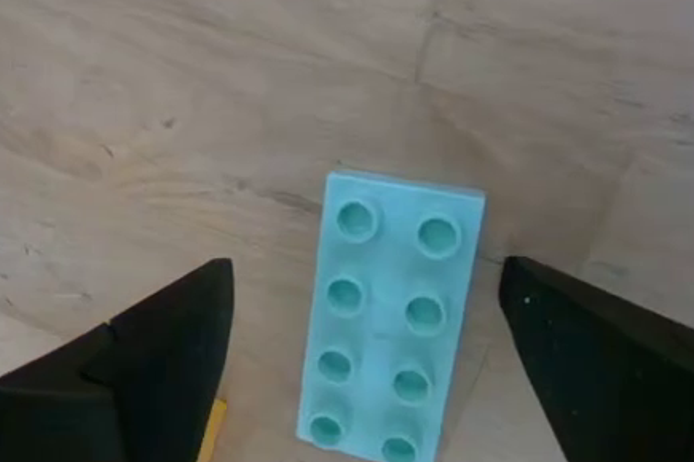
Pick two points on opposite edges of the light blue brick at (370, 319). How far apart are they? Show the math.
Real size ≈ 2.9 cm
Endpoints: (311, 310), (457, 333)
Size in the image = √((457 − 311)² + (333 − 310)²) = 148 px
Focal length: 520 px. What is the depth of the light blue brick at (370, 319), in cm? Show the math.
Depth = focal length × real size ÷ size in the image = 520 × 2.9 ÷ 148 = 10.2 cm
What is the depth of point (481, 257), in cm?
10.0
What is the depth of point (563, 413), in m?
0.084
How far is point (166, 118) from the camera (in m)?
0.112
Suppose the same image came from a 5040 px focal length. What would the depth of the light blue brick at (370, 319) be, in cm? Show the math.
Depth = focal length × real size ÷ size in the image = 5040 × 2.9 ÷ 148 = 98.8 cm
